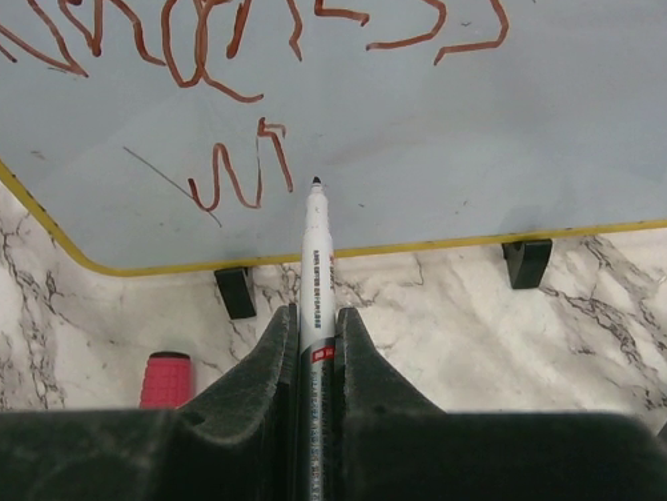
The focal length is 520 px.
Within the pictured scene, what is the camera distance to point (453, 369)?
24.4 centimetres

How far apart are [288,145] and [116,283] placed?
0.456 feet

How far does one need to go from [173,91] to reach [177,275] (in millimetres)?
127

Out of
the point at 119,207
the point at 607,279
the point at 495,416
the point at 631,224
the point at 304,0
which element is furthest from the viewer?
the point at 607,279

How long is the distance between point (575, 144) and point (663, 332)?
11.8cm

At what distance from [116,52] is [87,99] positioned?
2.2cm

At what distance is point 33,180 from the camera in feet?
0.65

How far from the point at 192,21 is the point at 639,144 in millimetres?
160

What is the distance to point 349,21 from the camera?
14.9 cm

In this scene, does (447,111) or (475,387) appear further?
(475,387)

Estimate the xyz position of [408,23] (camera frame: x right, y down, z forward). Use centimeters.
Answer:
(2.1, -6.5, 14.9)

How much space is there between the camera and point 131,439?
0.119ft

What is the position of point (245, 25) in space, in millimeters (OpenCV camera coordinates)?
(-25, -64, 149)

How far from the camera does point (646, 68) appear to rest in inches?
6.36

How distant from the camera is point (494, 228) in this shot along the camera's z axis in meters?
0.23

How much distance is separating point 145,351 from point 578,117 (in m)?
0.22

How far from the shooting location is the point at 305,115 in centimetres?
17.7

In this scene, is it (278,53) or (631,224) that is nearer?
(278,53)

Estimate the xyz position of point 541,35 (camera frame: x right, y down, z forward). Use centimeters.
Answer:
(6.2, -6.4, 15.2)

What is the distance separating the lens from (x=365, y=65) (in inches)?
6.32

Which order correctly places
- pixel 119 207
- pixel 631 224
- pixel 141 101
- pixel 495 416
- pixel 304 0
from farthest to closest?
1. pixel 631 224
2. pixel 119 207
3. pixel 141 101
4. pixel 304 0
5. pixel 495 416

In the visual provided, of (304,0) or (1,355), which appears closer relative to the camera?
(304,0)

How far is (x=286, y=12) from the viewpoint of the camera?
0.15 meters
